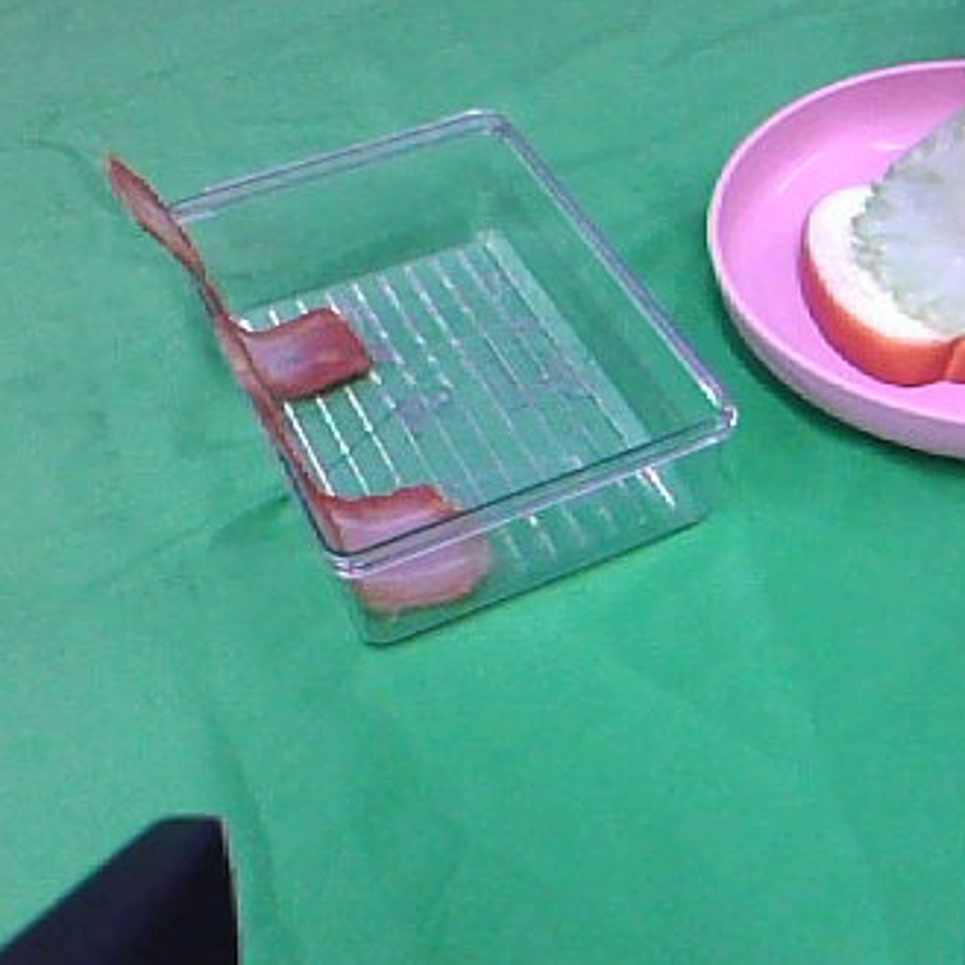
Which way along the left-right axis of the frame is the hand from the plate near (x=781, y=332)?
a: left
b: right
a

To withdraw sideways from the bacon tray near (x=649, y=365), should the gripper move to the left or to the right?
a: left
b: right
a

